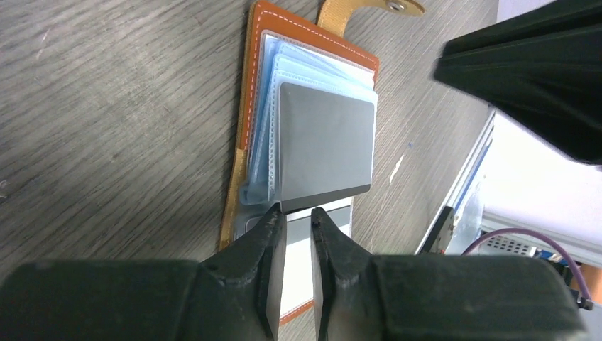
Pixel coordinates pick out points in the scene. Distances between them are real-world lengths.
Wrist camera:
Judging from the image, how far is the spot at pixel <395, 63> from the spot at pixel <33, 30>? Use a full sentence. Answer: The straight-line distance between the spot at pixel <395, 63> and the spot at pixel <33, 30> is 7.8 in.
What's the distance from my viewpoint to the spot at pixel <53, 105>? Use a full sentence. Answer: The camera depth at the spot at pixel <53, 105> is 3.2 in.
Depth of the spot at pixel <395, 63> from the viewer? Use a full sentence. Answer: The camera is separated from the spot at pixel <395, 63> by 8.4 in.
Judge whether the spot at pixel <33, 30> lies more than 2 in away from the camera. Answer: yes
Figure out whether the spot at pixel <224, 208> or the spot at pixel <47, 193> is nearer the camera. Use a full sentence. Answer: From the camera's viewpoint, the closer of the spot at pixel <47, 193> and the spot at pixel <224, 208> is the spot at pixel <47, 193>.
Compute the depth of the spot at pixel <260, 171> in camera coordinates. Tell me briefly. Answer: The depth of the spot at pixel <260, 171> is 5.1 in.
